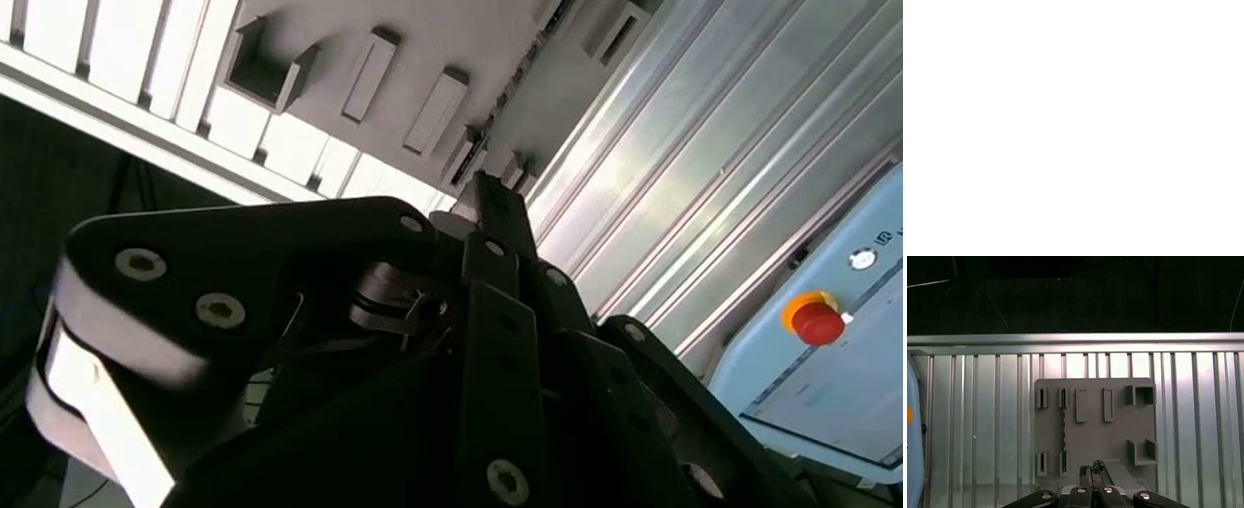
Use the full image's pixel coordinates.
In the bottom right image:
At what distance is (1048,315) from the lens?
1212 mm

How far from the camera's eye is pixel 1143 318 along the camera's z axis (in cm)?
121.6

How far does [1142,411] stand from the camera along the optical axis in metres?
0.366

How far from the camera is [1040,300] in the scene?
121.8cm

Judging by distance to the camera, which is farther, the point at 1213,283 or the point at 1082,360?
the point at 1213,283

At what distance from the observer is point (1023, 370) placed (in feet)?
1.225

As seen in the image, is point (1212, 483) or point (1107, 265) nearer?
point (1212, 483)

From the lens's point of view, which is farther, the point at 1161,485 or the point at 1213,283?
the point at 1213,283

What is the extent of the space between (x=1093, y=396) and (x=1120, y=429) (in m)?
0.074

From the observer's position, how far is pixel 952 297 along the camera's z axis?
47.95 inches

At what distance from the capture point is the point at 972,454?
1.189 ft

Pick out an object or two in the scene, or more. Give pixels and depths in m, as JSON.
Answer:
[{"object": "grey holder plate", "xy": [1118, 435], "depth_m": 0.362}]

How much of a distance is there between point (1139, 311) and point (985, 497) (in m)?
1.190

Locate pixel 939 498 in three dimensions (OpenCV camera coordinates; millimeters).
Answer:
(-236, 199, 358)

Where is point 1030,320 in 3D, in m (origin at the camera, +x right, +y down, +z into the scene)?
(-0.265, -0.370, 1.209)

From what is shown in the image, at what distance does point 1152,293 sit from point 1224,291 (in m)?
0.459

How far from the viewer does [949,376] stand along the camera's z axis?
14.55 inches

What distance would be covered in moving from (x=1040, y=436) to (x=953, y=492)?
181mm
